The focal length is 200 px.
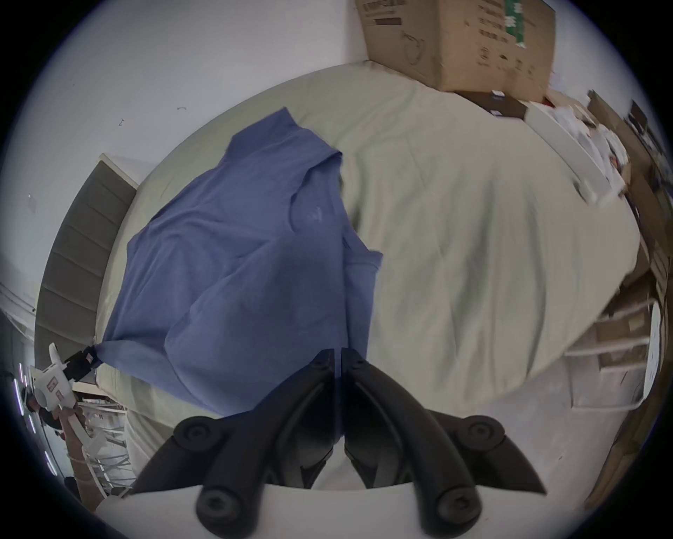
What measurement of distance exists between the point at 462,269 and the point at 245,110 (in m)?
0.864

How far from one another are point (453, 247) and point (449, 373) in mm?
129

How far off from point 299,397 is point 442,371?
148 millimetres

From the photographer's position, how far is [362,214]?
0.230 m

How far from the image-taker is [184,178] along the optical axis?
44.1 cm

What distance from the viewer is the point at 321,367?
0.086 metres

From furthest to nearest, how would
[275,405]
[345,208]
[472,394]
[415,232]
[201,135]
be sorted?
1. [201,135]
2. [345,208]
3. [415,232]
4. [472,394]
5. [275,405]

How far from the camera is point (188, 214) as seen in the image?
0.325m

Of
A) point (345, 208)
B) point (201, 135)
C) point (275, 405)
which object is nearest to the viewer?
point (275, 405)

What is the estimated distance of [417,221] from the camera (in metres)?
0.211

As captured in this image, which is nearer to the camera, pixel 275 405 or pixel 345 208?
pixel 275 405

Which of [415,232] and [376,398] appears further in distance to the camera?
[415,232]

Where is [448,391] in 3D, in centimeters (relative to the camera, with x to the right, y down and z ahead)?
(10.4, 11.2, 14.3)

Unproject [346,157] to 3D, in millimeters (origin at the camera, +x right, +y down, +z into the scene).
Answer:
(16, -174, 277)

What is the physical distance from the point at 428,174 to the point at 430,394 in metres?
0.263

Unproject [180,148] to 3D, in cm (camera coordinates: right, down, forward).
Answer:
(-76.0, -59.3, 65.2)

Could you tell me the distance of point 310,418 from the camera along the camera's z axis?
0.206 feet

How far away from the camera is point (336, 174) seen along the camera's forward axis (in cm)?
26.2

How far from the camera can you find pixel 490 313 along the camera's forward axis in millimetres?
157

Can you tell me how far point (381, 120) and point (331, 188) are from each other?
20.6 centimetres

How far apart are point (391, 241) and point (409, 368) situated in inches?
5.16

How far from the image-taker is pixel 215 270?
24.8cm

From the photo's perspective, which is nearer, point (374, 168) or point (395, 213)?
point (395, 213)
